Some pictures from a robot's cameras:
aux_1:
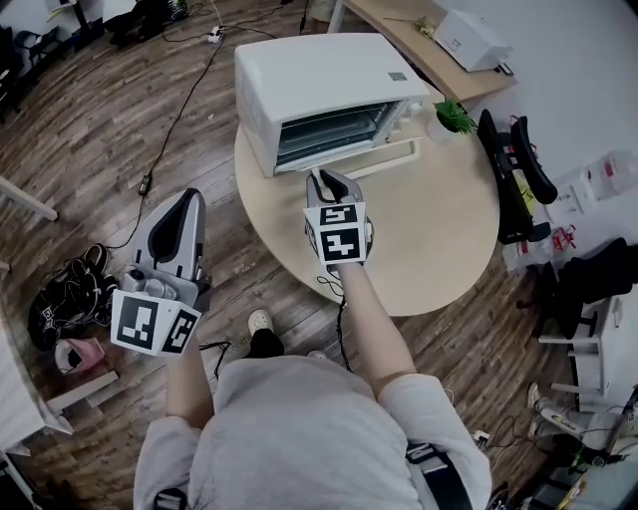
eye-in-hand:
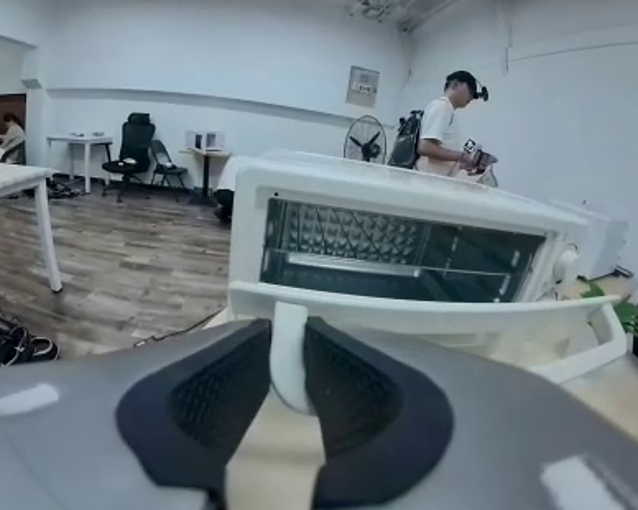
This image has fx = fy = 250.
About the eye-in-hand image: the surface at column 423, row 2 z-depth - 7.0 ft.
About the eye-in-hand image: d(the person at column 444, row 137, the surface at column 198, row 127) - 10.4 ft.
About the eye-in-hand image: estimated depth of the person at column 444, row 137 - 4.3 ft.
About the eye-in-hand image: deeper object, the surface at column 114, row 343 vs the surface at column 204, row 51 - The surface at column 204, row 51.
